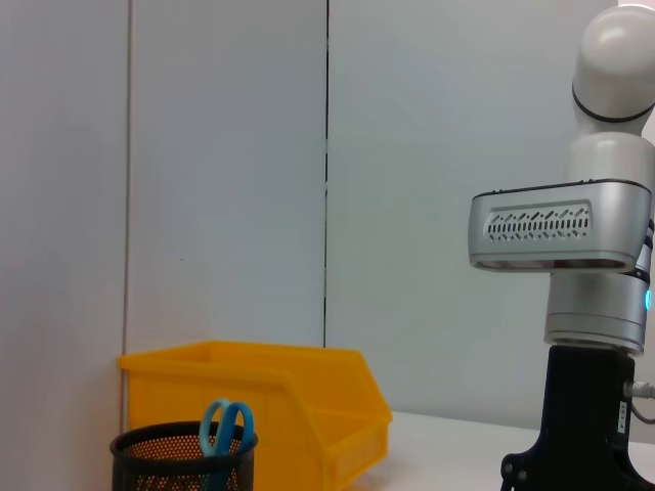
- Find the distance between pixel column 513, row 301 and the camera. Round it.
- Depth: 83cm.
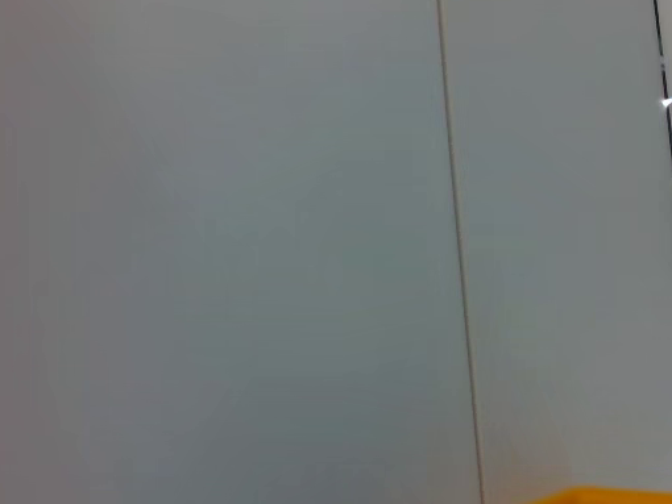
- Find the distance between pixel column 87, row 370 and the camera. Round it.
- Depth: 37cm.
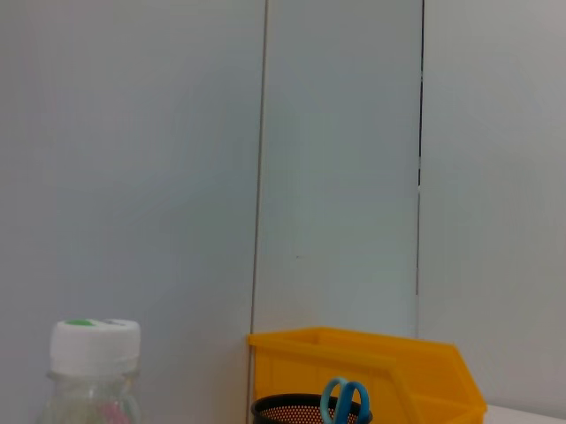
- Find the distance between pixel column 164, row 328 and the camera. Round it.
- Depth: 52cm.
